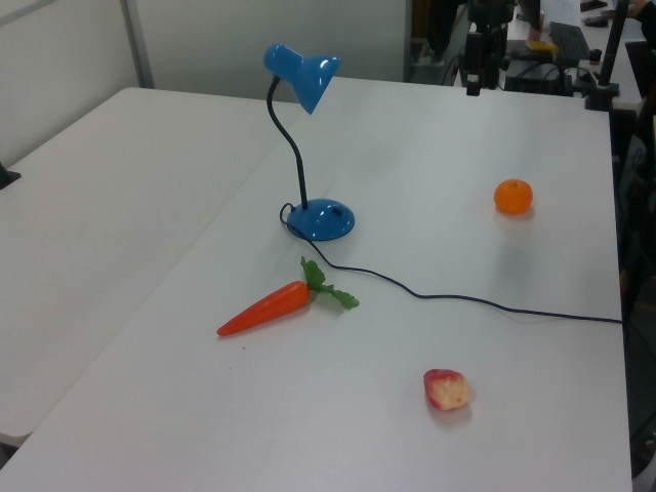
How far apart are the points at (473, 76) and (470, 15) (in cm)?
9.7
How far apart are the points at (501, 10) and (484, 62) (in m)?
0.082
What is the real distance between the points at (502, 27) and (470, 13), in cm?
9.6
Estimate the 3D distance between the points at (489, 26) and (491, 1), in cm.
3.9
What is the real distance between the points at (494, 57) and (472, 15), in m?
0.112
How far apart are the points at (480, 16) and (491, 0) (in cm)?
3.0
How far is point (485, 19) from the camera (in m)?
1.008
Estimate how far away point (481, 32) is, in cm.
101.9
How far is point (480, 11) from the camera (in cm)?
100.7
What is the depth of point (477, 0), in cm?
100.4
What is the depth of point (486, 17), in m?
1.006
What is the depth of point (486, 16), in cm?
100.5
